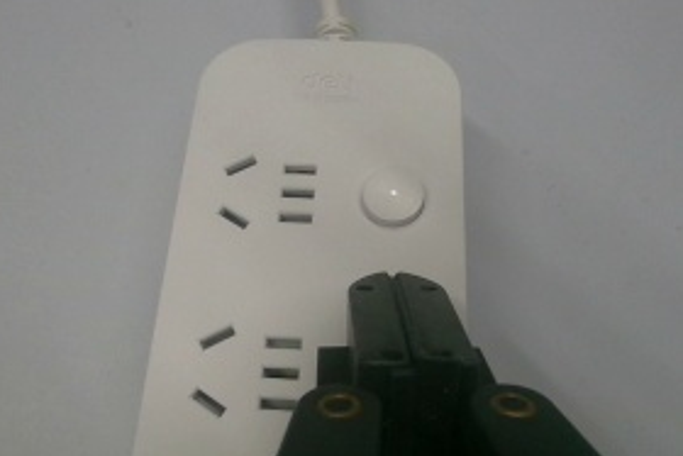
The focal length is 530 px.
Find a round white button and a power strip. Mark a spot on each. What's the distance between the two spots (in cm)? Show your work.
Round white button: pixel (393, 191), depth ≈ 11.6 cm
Power strip: pixel (320, 203), depth ≈ 11.6 cm
Offset across the image ≈ 1.6 cm
Depth offset = 11.6 − 11.6 = 0.0 cm
Straight-line distance = √(offset across the image² + depth offset²) = √(1.6² + 0.0²) = 1.6 cm
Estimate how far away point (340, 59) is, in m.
0.130
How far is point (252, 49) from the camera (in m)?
0.131
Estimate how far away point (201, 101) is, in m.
0.127
